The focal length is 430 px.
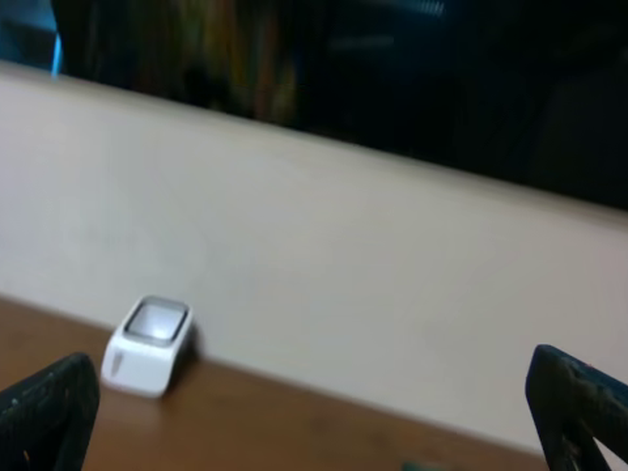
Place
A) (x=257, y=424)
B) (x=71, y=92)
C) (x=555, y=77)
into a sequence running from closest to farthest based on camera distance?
1. (x=257, y=424)
2. (x=555, y=77)
3. (x=71, y=92)

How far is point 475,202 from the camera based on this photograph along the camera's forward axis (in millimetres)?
603

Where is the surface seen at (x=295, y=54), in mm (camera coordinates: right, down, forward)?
(-28, -269, 627)

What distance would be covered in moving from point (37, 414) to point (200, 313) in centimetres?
62.4

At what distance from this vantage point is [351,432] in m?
0.589

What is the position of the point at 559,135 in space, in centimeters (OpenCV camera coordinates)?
(34.7, -14.2, 60.2)

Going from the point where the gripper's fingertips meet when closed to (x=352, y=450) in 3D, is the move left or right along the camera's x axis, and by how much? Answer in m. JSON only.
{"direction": "right", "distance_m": 0.052}

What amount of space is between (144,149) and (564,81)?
61.7 centimetres

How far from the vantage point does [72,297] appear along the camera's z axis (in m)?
0.696

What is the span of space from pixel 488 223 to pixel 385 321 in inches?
8.13

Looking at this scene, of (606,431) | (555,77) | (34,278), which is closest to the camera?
(606,431)

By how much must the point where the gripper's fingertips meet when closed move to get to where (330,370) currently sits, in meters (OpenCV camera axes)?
(0.027, 0.177, 0.570)

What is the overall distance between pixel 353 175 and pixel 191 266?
288 mm

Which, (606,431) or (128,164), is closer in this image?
(606,431)

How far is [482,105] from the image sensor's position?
1.994ft

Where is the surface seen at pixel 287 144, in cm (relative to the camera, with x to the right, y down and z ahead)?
(-3.9, -13.3, 62.0)

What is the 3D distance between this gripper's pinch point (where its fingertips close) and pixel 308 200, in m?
0.541

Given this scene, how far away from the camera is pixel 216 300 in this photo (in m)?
0.668

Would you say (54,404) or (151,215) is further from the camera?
(151,215)

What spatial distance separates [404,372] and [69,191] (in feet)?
1.968

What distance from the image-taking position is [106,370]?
547 mm

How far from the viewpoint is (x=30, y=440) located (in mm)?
70

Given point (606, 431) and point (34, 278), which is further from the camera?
point (34, 278)

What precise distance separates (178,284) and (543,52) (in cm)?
63.4

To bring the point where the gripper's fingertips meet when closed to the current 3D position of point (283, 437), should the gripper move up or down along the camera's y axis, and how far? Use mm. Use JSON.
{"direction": "down", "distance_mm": 226}

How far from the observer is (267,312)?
662 mm

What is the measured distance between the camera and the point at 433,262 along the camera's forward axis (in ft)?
2.039
